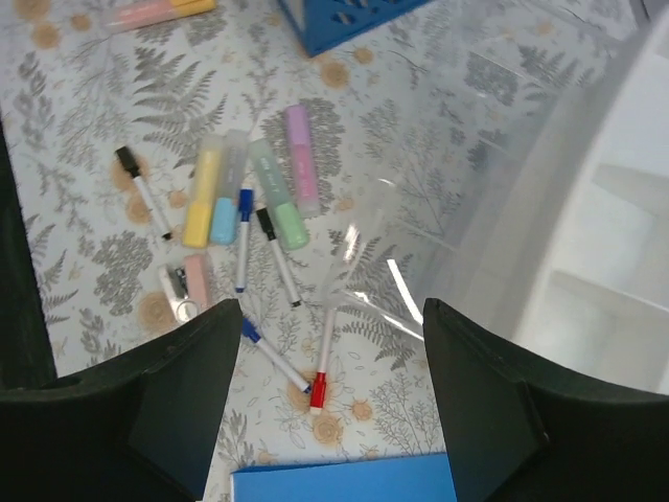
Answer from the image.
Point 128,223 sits 42 centimetres from the camera.
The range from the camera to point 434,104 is 45 centimetres.
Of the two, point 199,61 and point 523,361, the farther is point 199,61.
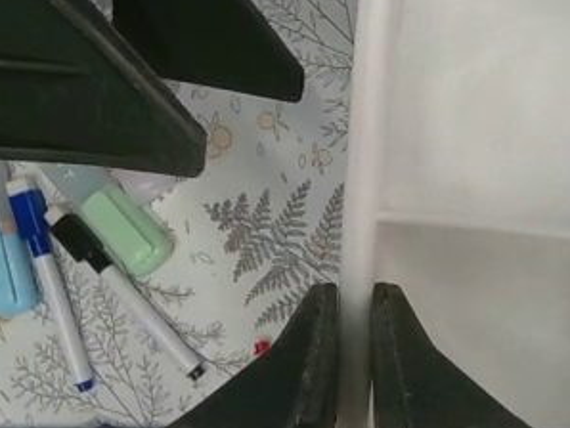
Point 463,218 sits 16 centimetres from the camera.
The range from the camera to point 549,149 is 16 centimetres.
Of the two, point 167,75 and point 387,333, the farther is point 167,75.
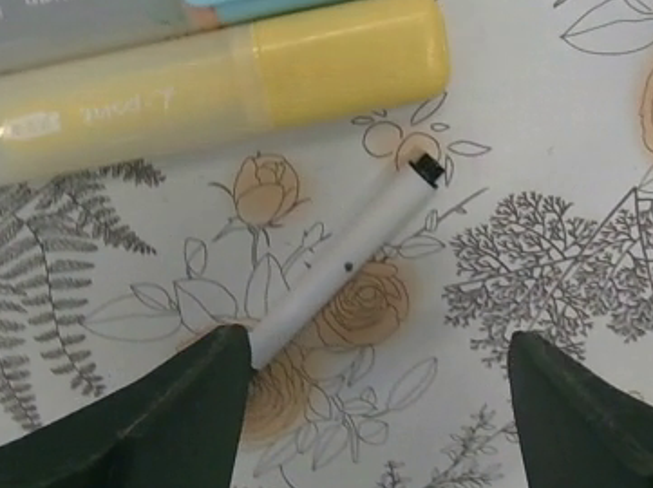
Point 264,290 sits 19 centimetres from the camera.
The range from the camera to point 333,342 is 20 centimetres.
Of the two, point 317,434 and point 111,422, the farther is point 317,434.
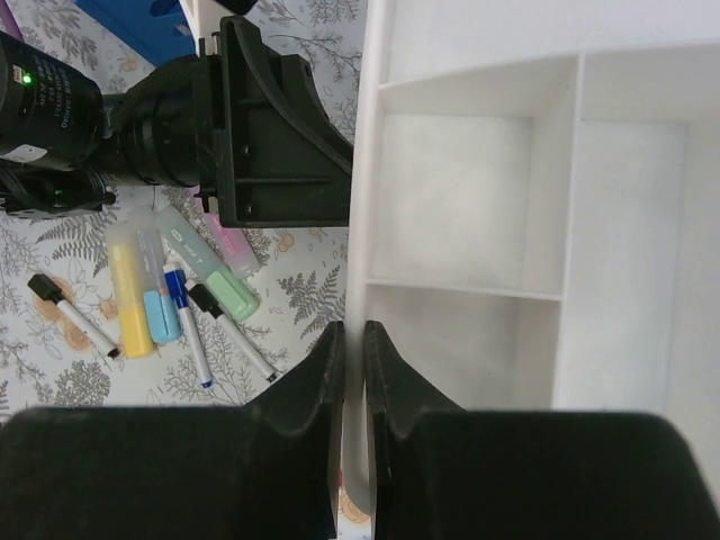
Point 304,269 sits 37 centimetres from the camera.
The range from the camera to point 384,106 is 16 centimetres.
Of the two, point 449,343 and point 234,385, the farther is point 234,385.
